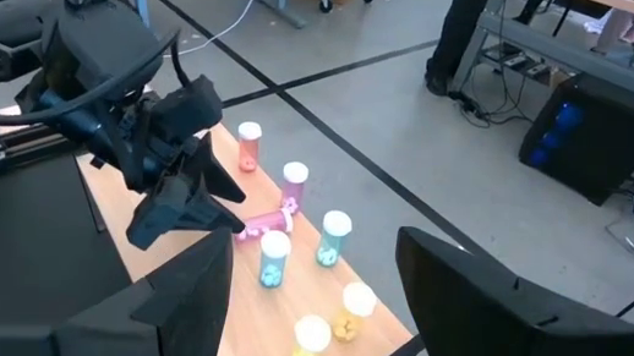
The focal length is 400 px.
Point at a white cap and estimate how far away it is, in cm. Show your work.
Position in the image: (313, 329)
Edge pixels: (313, 315), (313, 352)
Apparent size = 352 - 315 = 37 px
Physical size ≈ 2.7 cm
Distance = focal length × physical size / apparent size = 400 × 2.7 / 37 = 29.2 cm
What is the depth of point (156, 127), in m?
0.34
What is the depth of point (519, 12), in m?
2.32
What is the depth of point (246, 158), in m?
0.50
